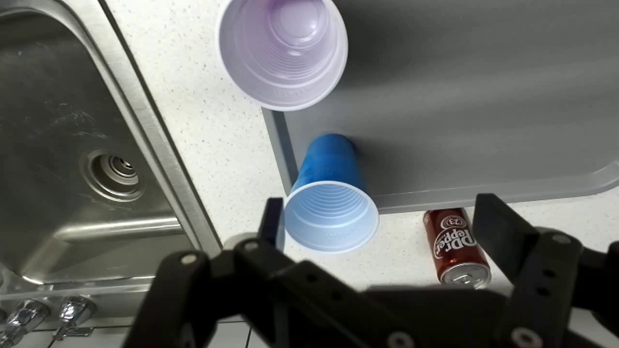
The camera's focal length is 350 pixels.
Operator: Could you tell me how far apart the surface at 230,333 and the blue cup seen at 331,162 really are, in cm? No need to be exact.
Robot: They're about 48cm apart.
Operator: Which one is closer up, the surface at 284,118 or the blue cup seen at 331,162?
Robot: That would be the blue cup seen at 331,162.
Operator: Report the point-to-point distance between the surface at 284,118 and the magenta cup seen at 285,58. (Unit: cm) No need to be exact.
Robot: Close to 8cm.
Operator: So how far away from us is the magenta cup seen at 285,58 in this picture, in cm? No need to be exact.
Robot: It's about 34cm away.
Operator: If I drew a straight line from the surface at 335,152 to the surface at 527,183, how long would it be, in cm? No need to be exact.
Robot: Somewhere around 25cm.
Operator: Depth reading at the surface at 199,16, in cm? No need to be exact.
Robot: It's about 35cm away.
Operator: Estimate the distance between the camera and the surface at 230,333. (Unit: cm) No need to be exact.
Robot: Its depth is about 67cm.
